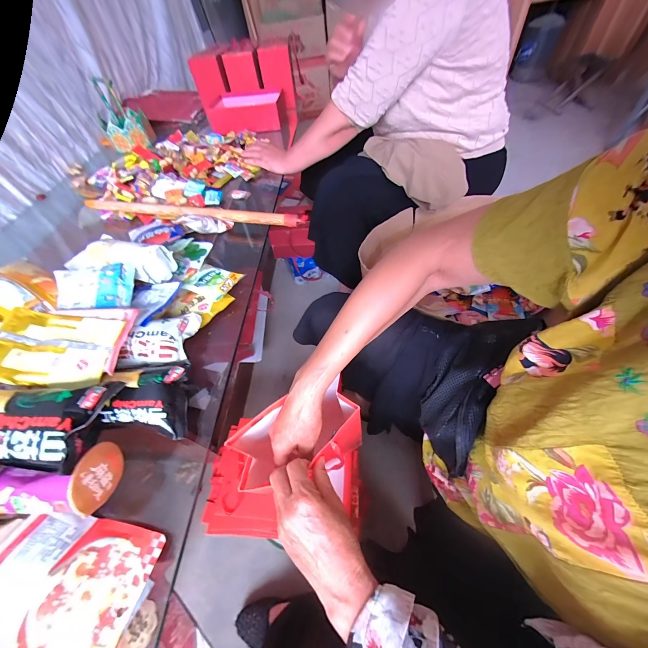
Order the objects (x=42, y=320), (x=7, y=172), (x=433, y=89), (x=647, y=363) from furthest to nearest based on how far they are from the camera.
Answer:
(x=7, y=172) → (x=433, y=89) → (x=42, y=320) → (x=647, y=363)

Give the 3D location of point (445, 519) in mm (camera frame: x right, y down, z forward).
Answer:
(194, 313, 440)

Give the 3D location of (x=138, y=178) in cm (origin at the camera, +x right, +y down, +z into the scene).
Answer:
(-49.4, -38.7, 73.0)

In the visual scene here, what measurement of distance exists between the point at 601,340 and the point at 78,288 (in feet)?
2.177

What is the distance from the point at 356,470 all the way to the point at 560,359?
0.447 meters

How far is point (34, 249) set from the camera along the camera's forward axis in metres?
0.861

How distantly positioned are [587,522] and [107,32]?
201.0 cm

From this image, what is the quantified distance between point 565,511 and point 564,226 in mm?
238

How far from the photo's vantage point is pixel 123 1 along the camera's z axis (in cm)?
122.5

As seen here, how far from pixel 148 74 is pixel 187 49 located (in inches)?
18.29

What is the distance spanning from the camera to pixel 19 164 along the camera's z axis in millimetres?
830

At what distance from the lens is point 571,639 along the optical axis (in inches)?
8.87

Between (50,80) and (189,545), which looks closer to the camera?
(189,545)

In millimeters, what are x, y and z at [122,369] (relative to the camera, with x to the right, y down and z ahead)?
(-308, 70, 419)

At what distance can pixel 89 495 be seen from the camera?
1.026 feet

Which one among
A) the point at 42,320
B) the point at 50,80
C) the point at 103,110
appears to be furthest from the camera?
the point at 103,110

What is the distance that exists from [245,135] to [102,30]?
81.2 cm

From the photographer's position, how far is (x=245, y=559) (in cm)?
67.9

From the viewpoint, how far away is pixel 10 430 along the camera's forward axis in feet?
0.994

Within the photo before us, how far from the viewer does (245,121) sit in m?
1.121

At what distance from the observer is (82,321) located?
1.321 feet

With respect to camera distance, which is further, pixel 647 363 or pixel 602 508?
pixel 602 508

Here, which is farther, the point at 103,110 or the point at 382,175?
the point at 103,110
